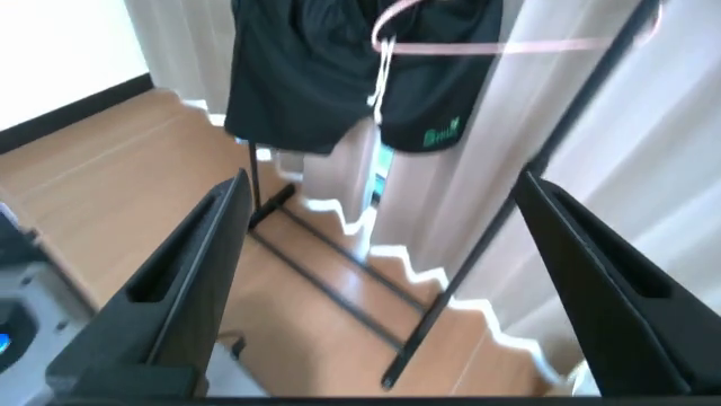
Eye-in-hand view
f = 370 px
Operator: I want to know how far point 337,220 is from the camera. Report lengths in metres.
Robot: 1.517 m
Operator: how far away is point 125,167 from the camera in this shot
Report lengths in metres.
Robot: 1.547 m
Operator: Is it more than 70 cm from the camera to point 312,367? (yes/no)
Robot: yes
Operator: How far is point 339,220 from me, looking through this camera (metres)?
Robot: 1.517 m
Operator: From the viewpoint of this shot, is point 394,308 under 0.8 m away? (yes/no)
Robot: no
